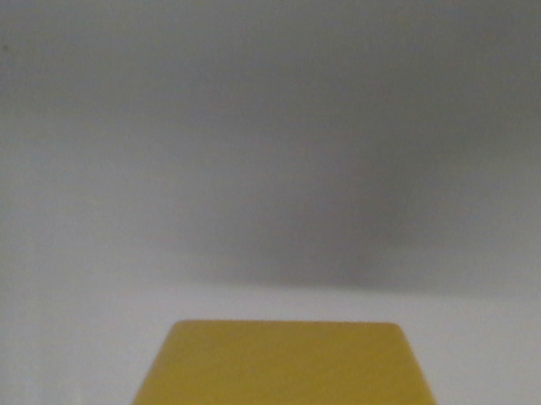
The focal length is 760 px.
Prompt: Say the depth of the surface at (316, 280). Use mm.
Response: 204 millimetres

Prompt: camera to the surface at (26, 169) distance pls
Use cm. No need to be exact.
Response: 20 centimetres

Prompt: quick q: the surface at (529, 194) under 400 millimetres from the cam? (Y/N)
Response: Y

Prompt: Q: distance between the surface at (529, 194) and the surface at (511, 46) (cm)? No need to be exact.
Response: 4 centimetres

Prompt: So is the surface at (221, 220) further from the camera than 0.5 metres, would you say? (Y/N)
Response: N

